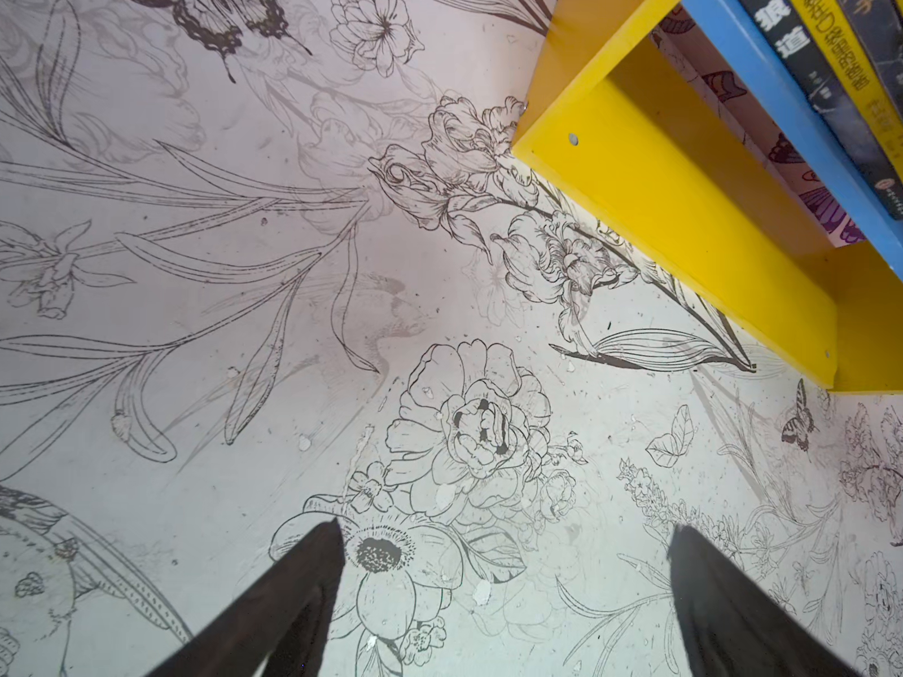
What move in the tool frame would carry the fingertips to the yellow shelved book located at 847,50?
Right 16.2 centimeters, up 11.7 centimeters, forward 14.8 centimeters.
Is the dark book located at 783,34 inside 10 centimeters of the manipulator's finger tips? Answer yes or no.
No.
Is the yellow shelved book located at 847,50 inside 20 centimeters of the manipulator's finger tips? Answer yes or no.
No.
